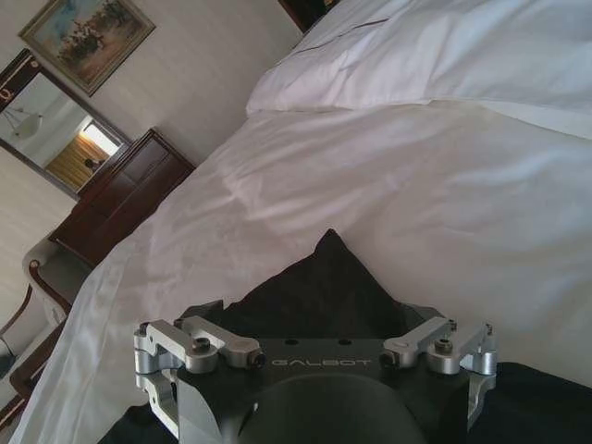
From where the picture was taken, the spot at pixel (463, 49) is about 0.350m away.
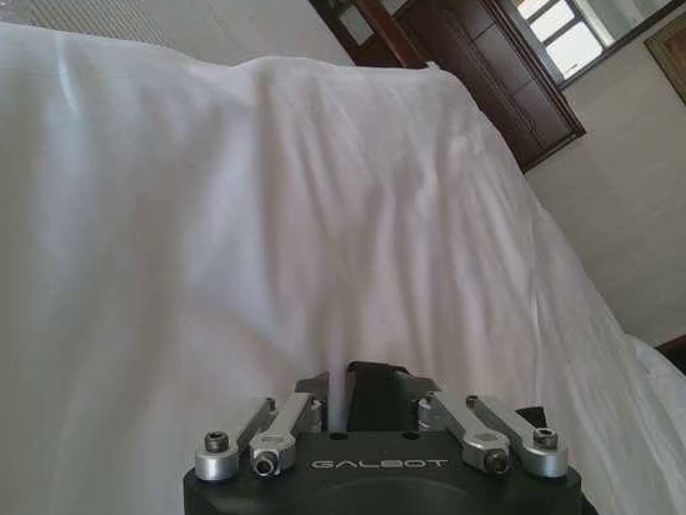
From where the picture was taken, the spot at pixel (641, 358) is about 1.454m away.
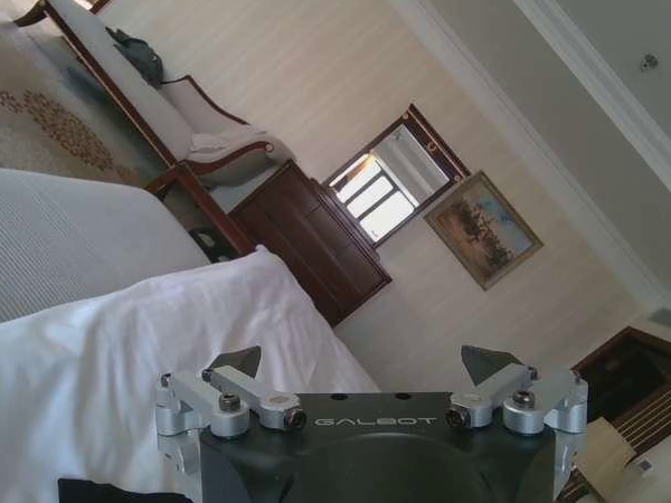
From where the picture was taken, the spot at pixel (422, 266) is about 3.701m away.
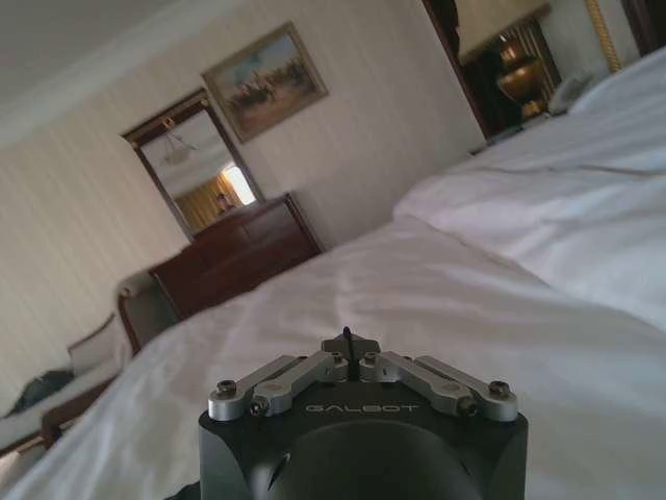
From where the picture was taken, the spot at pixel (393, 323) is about 0.561m away.
